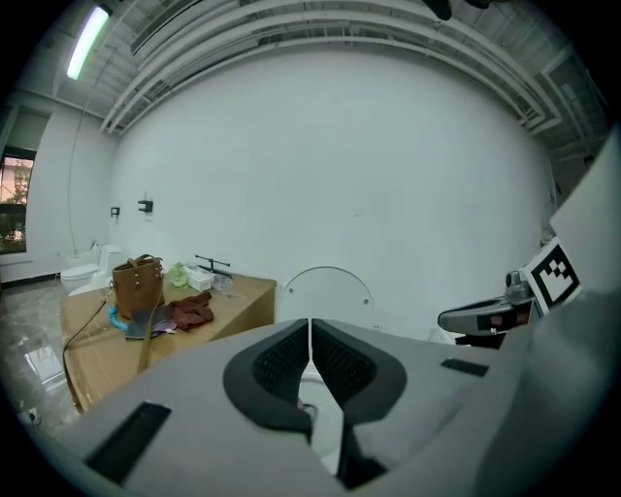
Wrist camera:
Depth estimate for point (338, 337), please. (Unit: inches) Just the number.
3.1
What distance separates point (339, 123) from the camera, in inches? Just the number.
26.6
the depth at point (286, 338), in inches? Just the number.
3.2
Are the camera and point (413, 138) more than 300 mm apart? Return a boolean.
True
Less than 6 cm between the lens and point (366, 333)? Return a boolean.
False
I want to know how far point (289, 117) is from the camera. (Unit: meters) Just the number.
0.707
